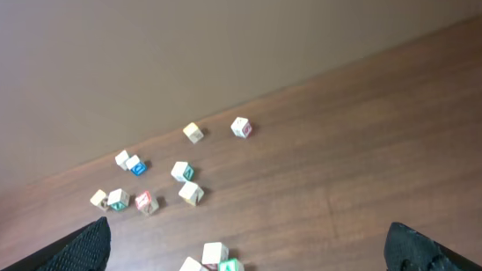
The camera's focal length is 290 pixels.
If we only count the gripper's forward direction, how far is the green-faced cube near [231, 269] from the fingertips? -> Roughly 0.215 m.
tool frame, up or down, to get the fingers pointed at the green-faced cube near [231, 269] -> Down.
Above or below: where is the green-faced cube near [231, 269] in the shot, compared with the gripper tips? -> Below.
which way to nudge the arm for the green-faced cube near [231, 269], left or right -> Left.
